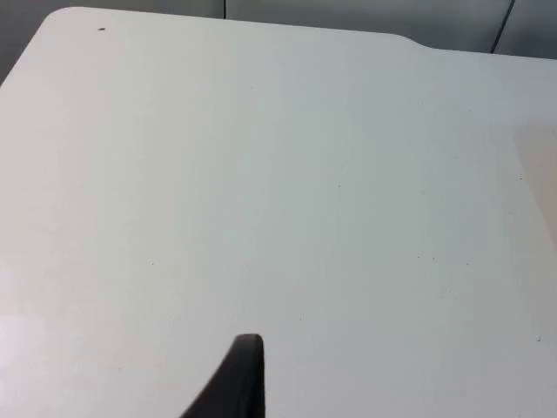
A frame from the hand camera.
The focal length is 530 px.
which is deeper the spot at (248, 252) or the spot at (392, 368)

The spot at (248, 252) sits farther back.

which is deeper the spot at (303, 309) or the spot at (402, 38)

The spot at (402, 38) sits farther back.

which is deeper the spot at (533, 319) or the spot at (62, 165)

The spot at (62, 165) sits farther back.

